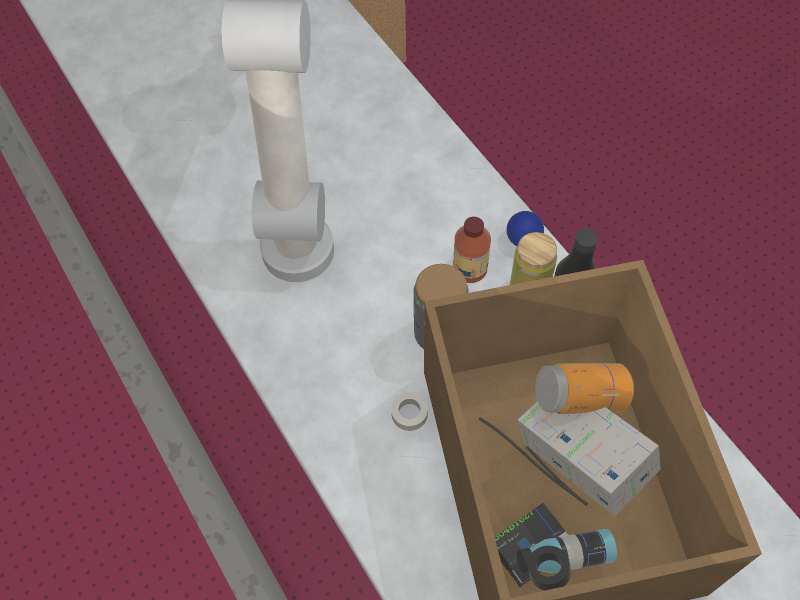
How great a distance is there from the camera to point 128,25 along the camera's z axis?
5.790 ft

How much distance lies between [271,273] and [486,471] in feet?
1.55

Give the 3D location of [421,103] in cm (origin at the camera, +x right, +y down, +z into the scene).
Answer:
(3.9, -35.7, 165.1)

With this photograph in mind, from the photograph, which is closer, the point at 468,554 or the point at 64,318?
the point at 468,554

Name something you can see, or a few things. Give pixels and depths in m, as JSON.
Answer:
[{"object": "jar", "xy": [534, 258], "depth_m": 1.335}]

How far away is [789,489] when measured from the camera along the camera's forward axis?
1997 millimetres

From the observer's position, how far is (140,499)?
2.02 m

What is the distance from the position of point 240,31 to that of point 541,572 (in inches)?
31.87

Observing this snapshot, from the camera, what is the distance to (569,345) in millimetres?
1378

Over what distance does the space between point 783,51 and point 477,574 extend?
82.15 inches

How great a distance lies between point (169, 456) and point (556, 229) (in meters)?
1.75

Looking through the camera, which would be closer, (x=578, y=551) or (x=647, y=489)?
(x=578, y=551)

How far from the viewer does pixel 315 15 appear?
1768 millimetres

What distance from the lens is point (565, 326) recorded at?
51.88 inches

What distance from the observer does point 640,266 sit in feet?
3.97

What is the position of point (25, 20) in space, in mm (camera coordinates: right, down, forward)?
(-1143, -853, 2772)

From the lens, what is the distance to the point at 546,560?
116.2 centimetres

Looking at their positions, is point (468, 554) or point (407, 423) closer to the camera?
point (468, 554)
